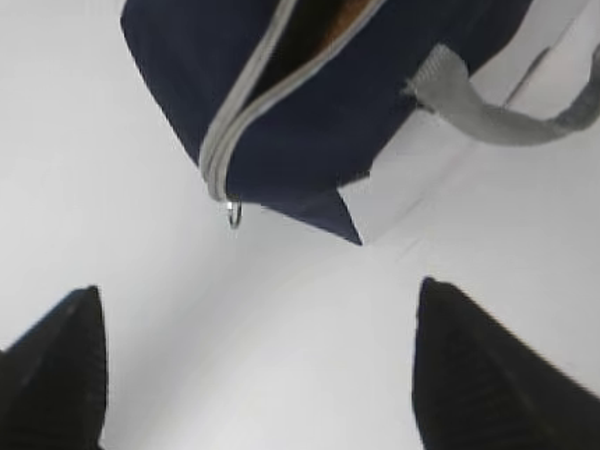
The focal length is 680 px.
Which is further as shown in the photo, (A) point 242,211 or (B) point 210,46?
(A) point 242,211

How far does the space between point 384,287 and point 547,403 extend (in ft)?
1.121

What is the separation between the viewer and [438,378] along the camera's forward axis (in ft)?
0.357

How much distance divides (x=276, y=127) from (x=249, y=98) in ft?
0.051

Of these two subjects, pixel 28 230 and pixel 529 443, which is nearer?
pixel 529 443

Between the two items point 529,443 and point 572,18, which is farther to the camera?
point 572,18

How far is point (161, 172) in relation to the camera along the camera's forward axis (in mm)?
454

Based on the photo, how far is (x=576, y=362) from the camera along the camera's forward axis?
15.92 inches

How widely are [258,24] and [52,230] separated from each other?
0.916ft

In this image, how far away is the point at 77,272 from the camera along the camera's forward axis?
455 millimetres

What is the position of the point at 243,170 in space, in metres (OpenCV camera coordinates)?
(-0.023, -0.022, 0.277)

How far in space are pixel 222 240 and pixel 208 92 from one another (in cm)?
19.6

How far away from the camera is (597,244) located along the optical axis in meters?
0.410

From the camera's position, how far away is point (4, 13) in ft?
1.593

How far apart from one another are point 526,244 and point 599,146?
0.072 meters

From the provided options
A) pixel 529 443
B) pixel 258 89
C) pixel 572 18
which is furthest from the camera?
pixel 572 18

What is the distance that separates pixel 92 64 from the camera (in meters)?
0.470

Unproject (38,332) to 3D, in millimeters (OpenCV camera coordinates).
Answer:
(-38, 16, 99)

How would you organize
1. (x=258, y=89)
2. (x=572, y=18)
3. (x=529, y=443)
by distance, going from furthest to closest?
1. (x=572, y=18)
2. (x=258, y=89)
3. (x=529, y=443)

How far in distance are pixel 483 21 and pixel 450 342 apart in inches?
8.54

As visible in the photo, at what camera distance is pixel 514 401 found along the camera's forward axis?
84mm

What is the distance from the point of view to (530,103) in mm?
424

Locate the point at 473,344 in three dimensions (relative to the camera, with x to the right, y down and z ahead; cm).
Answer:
(2.4, 1.6, 9.7)
